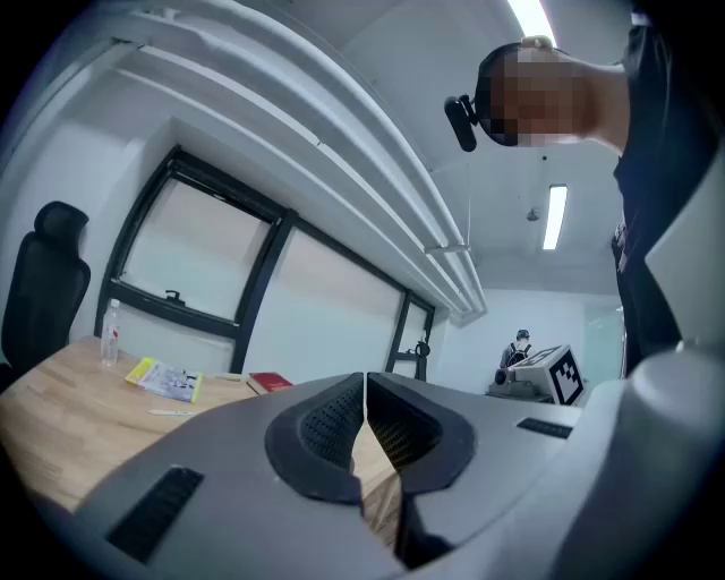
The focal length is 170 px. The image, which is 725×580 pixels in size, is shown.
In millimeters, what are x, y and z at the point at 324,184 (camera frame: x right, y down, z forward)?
(-267, -722, 1049)

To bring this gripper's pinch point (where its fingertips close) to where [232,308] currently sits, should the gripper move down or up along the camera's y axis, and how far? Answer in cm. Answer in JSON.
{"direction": "down", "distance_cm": 7.5}

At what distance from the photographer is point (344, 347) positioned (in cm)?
163.7

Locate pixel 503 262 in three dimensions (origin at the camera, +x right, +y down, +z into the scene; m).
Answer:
(3.011, -0.581, 3.054)

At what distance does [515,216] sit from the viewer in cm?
200.3

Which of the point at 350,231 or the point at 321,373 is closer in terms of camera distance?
the point at 350,231

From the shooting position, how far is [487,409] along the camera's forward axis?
0.180ft

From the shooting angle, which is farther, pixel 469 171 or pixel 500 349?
pixel 500 349

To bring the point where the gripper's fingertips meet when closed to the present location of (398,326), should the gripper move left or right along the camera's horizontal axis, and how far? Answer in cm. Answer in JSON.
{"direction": "right", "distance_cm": 45.2}

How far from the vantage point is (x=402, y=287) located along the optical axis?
2248mm

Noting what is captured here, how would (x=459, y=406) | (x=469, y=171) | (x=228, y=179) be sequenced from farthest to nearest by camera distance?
1. (x=469, y=171)
2. (x=228, y=179)
3. (x=459, y=406)

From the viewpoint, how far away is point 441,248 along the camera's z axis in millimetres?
1466

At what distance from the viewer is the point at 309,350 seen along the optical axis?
1.368 metres

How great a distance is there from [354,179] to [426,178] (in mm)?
463

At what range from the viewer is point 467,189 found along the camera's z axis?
6.290 ft

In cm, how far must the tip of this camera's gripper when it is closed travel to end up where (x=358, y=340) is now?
172.1

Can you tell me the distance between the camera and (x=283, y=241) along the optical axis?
43.35 inches

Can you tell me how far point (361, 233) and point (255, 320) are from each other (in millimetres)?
991

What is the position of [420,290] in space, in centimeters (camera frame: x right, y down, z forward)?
(78.9, 1.9, 228.1)

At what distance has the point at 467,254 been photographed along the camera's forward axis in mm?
1504

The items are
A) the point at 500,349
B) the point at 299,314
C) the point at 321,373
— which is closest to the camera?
the point at 299,314

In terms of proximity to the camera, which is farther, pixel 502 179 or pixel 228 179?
pixel 502 179

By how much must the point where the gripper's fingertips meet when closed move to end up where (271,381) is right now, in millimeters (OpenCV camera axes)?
(-448, 387, 591)

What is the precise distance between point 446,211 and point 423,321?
206.5 centimetres

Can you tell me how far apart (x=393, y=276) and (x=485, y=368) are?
261.6 cm

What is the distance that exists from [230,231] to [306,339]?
982 millimetres

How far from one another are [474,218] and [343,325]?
2.593 m
